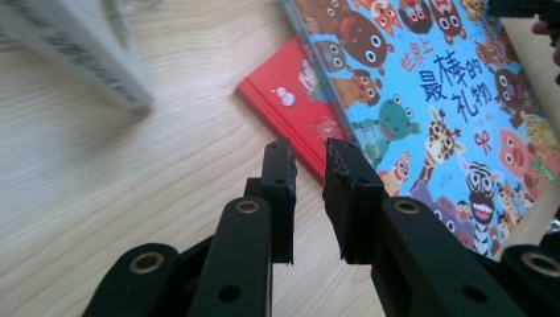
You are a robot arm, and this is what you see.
Operator: how far apart the surface at (x=127, y=93) and the surface at (x=53, y=177)
Give it in metres.
Robot: 0.054 m.
Operator: how far away is the surface at (x=53, y=177) from the camera in this shot
Give it in metres.
Robot: 0.133 m.
Operator: What's the depth of the surface at (x=235, y=243) in this frame? Give it in metres.
Robot: 0.060 m.
Operator: How distant is the surface at (x=515, y=189) from the surface at (x=134, y=64)? Give it in metres.
Robot: 0.323 m.
Operator: distance from the surface at (x=235, y=243) to the surface at (x=235, y=66)? Give it in metres.
Robot: 0.149 m.
Operator: In this picture, how far from the camera is the surface at (x=127, y=93)? Give it in metres.
Robot: 0.128 m.
Operator: Need the farther of the surface at (x=515, y=189) and the surface at (x=235, y=66) from the camera.
Robot: The surface at (x=515, y=189).
Operator: I'd like the distance from the camera to the surface at (x=134, y=64). Give it in metres.
Robot: 0.127 m.
